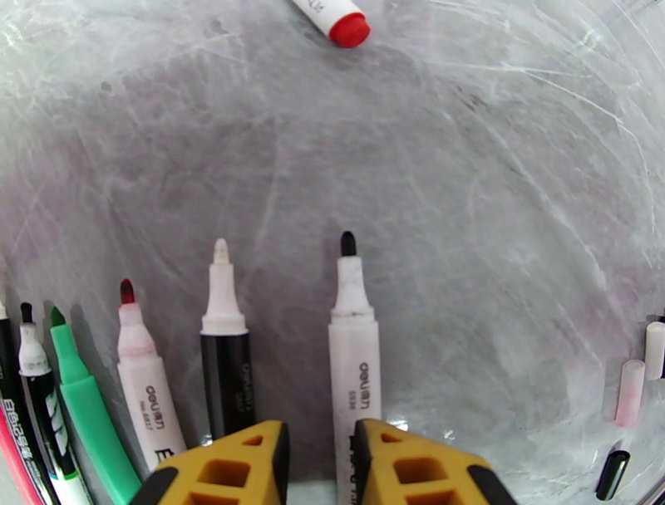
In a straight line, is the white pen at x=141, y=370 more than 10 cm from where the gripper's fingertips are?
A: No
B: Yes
A

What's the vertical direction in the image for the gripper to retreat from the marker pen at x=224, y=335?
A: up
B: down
B

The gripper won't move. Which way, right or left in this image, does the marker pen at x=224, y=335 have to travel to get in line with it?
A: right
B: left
A

